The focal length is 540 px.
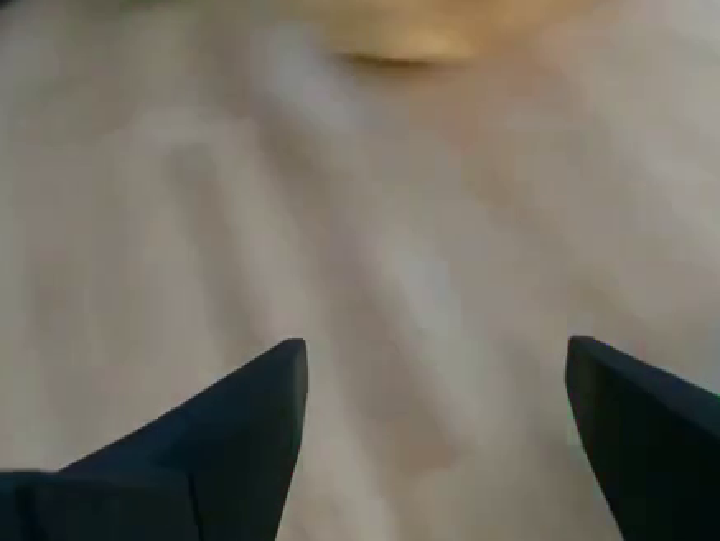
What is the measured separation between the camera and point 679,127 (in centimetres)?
24.2

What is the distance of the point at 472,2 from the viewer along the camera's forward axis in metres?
0.28

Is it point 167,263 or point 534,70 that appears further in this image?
point 167,263

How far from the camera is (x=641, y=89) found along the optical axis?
0.25m

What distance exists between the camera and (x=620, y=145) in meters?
0.25

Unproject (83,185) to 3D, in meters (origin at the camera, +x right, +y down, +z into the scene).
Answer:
(-0.174, -0.054, 0.350)

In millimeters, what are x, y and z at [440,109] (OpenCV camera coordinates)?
(43, -86, 286)

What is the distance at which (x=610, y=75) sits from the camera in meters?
0.26

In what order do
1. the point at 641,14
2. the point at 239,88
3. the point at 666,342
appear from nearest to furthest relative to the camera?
the point at 666,342 < the point at 641,14 < the point at 239,88

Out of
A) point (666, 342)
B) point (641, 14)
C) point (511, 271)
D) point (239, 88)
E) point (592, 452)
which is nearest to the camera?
point (592, 452)

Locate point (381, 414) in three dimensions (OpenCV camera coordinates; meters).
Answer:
(0.010, 0.065, 0.242)

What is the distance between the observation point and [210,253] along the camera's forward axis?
30.1 centimetres

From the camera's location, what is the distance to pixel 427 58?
29.2 centimetres

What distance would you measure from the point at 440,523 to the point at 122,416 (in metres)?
0.17

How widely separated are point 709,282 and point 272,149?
9.09 inches

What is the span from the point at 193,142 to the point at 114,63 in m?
0.11

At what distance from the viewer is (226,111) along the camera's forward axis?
1.094 ft

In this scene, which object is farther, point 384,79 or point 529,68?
point 384,79

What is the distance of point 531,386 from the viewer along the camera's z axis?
22.5cm

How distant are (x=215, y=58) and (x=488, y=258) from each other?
0.23 meters

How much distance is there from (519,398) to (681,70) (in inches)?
6.97

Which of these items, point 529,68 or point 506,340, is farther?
point 529,68

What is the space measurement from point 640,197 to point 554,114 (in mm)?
60
